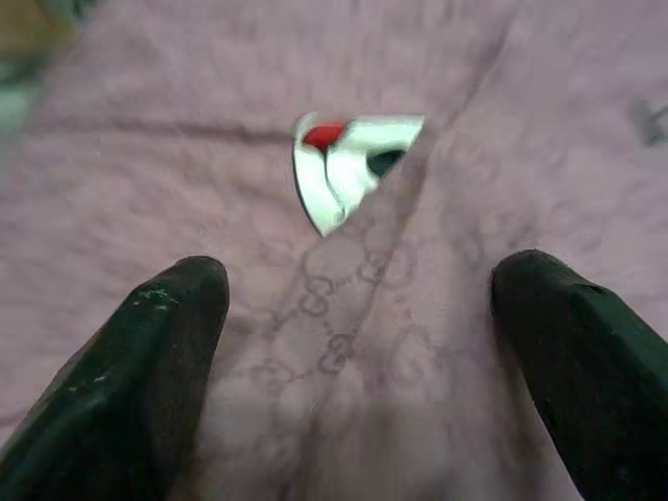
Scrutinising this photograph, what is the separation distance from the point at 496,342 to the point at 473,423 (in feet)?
0.064

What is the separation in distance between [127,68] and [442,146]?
0.495 ft

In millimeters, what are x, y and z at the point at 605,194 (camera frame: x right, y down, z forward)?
(77, -16, 121)

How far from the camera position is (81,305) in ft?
0.442

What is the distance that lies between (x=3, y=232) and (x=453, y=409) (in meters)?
0.159

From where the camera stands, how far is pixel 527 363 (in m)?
0.084

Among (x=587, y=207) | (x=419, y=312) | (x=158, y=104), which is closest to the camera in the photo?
(x=419, y=312)

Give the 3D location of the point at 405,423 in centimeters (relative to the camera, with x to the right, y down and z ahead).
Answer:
(1.4, 3.5, 8.6)

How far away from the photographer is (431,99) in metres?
0.187

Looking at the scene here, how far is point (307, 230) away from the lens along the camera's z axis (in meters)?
0.152

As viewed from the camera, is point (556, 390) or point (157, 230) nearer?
point (556, 390)

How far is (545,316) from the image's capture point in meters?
0.080

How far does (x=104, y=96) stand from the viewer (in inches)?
7.22

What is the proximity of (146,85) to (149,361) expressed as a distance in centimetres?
16.2

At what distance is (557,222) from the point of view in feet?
0.382

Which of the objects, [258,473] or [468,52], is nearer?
[258,473]

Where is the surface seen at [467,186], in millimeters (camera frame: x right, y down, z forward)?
(35, -18, 117)

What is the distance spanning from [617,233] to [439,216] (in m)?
0.050

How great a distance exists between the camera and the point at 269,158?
0.542 feet

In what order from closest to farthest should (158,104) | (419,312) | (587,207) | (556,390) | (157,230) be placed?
(556,390) < (419,312) < (587,207) < (157,230) < (158,104)

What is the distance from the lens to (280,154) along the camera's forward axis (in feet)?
0.545

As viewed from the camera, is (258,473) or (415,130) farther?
(415,130)

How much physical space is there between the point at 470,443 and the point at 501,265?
0.039m
